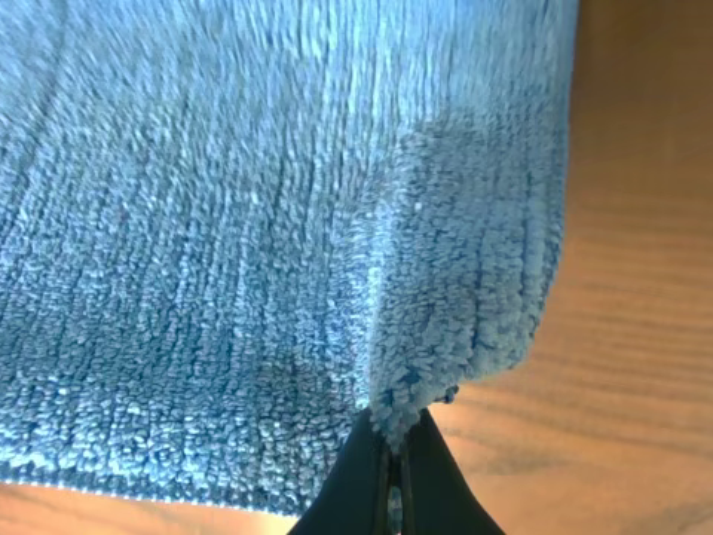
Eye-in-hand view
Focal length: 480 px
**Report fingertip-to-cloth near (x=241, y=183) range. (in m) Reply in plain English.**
Looks like 0.095 meters.

